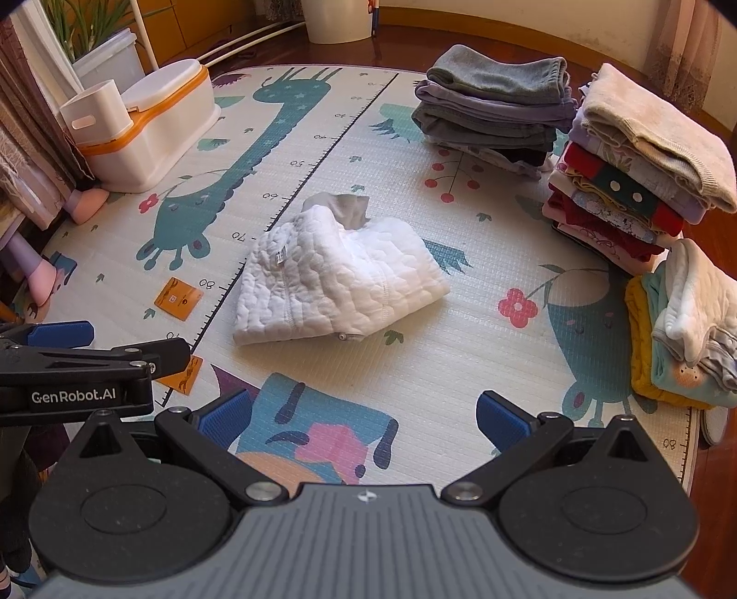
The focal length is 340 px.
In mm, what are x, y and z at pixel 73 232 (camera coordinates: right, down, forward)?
(-762, -205, 643)

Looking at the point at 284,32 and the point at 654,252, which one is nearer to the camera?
the point at 654,252

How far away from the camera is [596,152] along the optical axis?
335mm

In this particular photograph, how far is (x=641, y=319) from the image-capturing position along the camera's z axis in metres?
0.369

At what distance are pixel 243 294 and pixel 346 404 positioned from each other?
0.205m

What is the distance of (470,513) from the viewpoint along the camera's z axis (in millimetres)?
50

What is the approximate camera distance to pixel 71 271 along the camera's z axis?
1.884 ft

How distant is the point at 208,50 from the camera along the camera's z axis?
1.124 meters

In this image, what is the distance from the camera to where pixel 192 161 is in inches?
27.34

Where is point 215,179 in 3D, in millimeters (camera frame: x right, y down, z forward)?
(-314, -277, 644)

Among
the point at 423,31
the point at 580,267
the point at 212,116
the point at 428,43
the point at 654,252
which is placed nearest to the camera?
the point at 654,252

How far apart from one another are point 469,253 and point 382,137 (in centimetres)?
34.2

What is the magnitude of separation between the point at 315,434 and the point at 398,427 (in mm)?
99

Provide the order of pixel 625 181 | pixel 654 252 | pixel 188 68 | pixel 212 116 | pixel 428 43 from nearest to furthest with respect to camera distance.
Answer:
1. pixel 625 181
2. pixel 654 252
3. pixel 188 68
4. pixel 212 116
5. pixel 428 43

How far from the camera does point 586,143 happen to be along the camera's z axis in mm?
339

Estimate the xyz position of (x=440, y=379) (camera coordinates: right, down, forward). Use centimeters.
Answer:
(9.5, 8.5, 41.0)

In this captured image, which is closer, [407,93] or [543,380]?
[543,380]

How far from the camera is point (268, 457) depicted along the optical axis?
1.241ft

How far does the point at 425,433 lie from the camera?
38.0 cm

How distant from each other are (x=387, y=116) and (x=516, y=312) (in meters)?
0.544

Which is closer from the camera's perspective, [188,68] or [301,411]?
[301,411]

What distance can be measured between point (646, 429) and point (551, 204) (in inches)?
14.74

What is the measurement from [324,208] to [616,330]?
1.527ft
